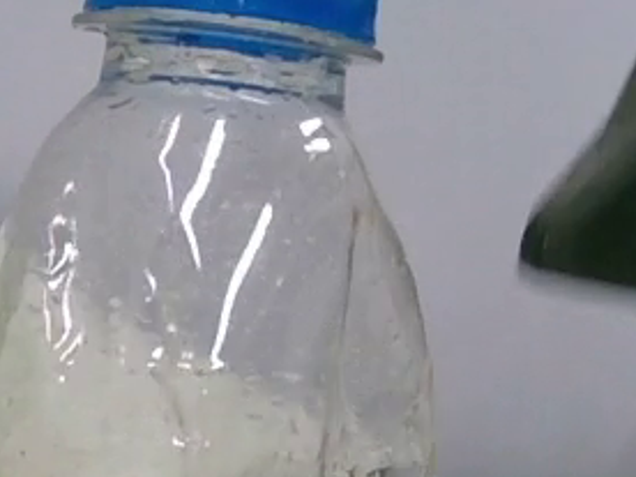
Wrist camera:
Who is nearer to the camera, the spot at pixel (91, 362) or the spot at pixel (616, 169)?
Answer:
The spot at pixel (91, 362).
Estimate how far from the lens the spot at pixel (323, 208) is. (Unit: m) A rough figure will do.
Answer:
Approximately 0.10 metres.
How far does the spot at pixel (438, 40) lie from the point of view of this shot? (Unit: m) A rough figure will do.
Answer:
Approximately 0.75 metres.
Is the separation between the spot at pixel (118, 250) and the camera under 0.04 metres? Reply YES or NO.
Answer:
NO.
The spot at pixel (120, 436) closer than the spot at pixel (420, 109)? Reply YES or NO.
Answer:
YES.
